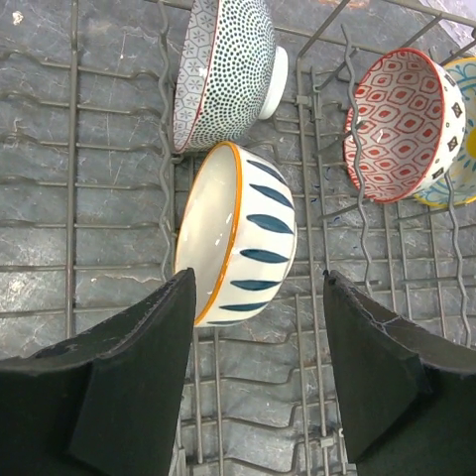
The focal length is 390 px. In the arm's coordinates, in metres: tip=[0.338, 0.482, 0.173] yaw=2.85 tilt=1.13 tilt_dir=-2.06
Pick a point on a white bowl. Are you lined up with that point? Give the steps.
White bowl: at (238, 230)
Going straight down, the gripper lands at: (224, 290)
Gap right in the image: about 0.003 m
Gap up in the image: about 0.028 m
Image right, in the arm's axes = (cos(yaw), sin(yaw)) = (cos(2.85), sin(2.85)) = (-0.958, 0.287)
Image up, in the arm's axes = (-sin(yaw), cos(yaw)) = (-0.287, -0.958)
Move = gap right * image right + gap up * image up = 0.003 * (-0.958, 0.287) + 0.028 * (-0.287, -0.958) = (-0.011, -0.026) m
New position = tip + move = (0.338, 0.482) + (-0.011, -0.026) = (0.327, 0.456) m
Length of the move = sqrt((-0.011)^2 + (-0.026)^2) = 0.028 m
Lined up (within 0.02 m)? 0.028 >= 0.02, so no
